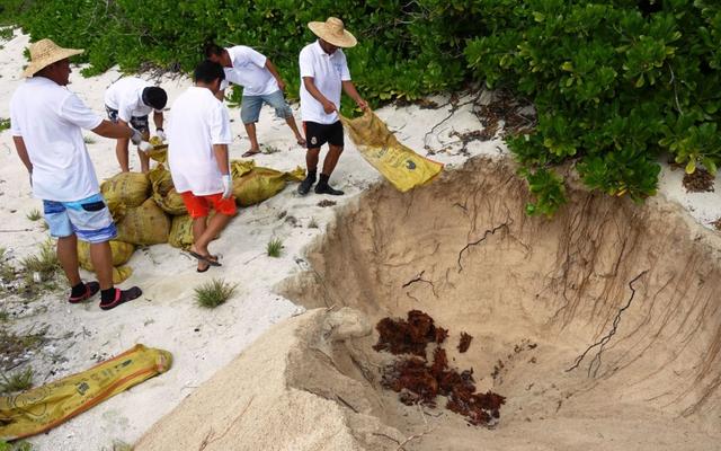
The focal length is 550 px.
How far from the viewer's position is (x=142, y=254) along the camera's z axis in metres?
5.30

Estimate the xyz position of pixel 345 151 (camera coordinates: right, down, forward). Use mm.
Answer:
(-184, -894, 6676)

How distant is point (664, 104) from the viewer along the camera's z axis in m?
4.62

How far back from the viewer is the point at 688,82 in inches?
175

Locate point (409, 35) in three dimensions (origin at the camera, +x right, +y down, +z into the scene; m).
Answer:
(0.64, -2.46, 7.14)

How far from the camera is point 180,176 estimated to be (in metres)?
4.54

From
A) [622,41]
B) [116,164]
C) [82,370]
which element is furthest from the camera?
[116,164]

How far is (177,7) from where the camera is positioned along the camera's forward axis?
9.52 metres

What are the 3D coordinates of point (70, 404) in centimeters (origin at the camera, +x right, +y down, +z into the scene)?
(-184, 114, 350)

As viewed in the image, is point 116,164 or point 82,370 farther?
point 116,164

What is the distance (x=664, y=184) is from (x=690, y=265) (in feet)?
2.35

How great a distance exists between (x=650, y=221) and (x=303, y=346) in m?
3.22

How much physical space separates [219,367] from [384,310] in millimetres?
2147

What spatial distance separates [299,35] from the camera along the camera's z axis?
321 inches

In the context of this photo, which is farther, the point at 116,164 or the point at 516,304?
the point at 116,164

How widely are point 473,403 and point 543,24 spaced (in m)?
3.43

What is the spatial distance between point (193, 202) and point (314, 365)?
217cm

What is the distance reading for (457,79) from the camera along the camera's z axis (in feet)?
21.4

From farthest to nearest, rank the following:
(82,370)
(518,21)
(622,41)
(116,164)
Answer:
(116,164) > (518,21) > (622,41) > (82,370)

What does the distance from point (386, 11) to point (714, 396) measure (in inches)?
221

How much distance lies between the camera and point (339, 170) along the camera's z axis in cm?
627

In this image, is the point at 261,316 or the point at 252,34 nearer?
the point at 261,316

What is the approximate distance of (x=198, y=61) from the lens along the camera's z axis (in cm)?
915
